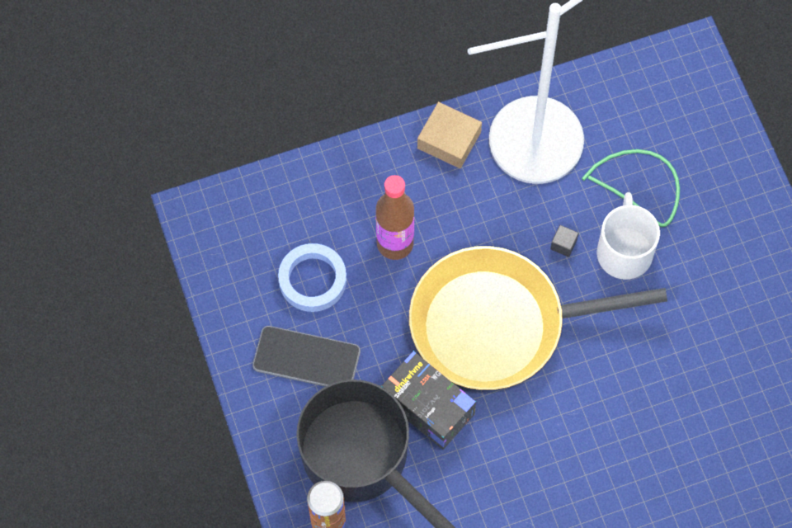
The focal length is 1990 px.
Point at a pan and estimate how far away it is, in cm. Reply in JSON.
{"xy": [496, 317], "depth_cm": 317.9}
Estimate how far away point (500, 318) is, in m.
3.178
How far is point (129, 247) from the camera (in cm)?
423.6
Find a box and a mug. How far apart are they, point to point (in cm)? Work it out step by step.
Box: pixel (430, 400), depth ≈ 306.2 cm
Mug: pixel (628, 241), depth ≈ 322.7 cm
Offset in the image plane ≈ 40.6 cm
Depth offset = 322.7 - 306.2 = 16.5 cm
Distance = sqrt(offset in the image plane^2 + depth offset^2) = sqrt(40.6^2 + 16.5^2) = 43.8 cm
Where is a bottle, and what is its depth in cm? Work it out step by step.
Pixel: (394, 220)
Edge pixels: (376, 217), (413, 217)
Apparent size = 413 - 376 = 37 px
Real size ≈ 5.8 cm
Distance = focal length * real size / apparent size = 1990 * 5.8 / 37 = 311.9 cm
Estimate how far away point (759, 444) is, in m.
3.104
